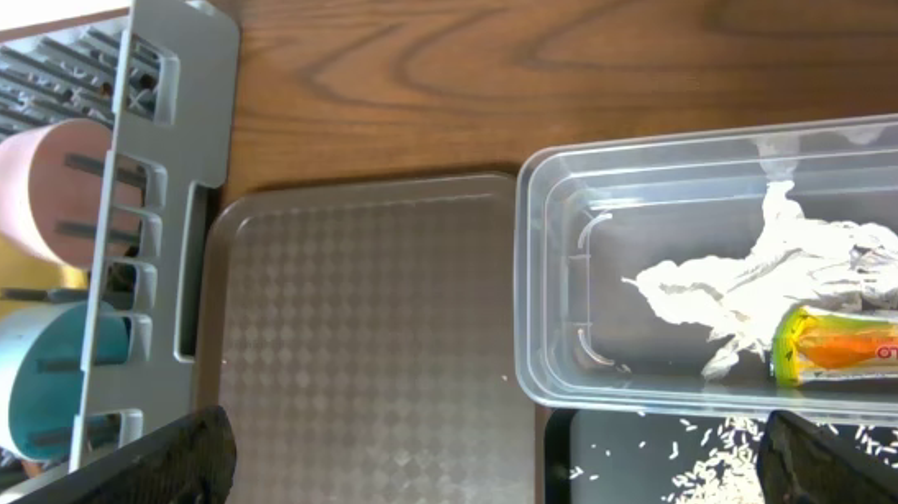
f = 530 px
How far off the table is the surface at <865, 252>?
22 millimetres
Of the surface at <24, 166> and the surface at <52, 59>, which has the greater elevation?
The surface at <24, 166>
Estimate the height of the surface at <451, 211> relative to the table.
0 millimetres
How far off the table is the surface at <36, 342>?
116 millimetres
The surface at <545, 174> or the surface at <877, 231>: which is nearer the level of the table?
The surface at <877, 231>
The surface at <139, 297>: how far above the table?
64 millimetres
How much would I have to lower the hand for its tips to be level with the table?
271 millimetres
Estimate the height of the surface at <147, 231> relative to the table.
62 millimetres
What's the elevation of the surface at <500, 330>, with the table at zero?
0 millimetres
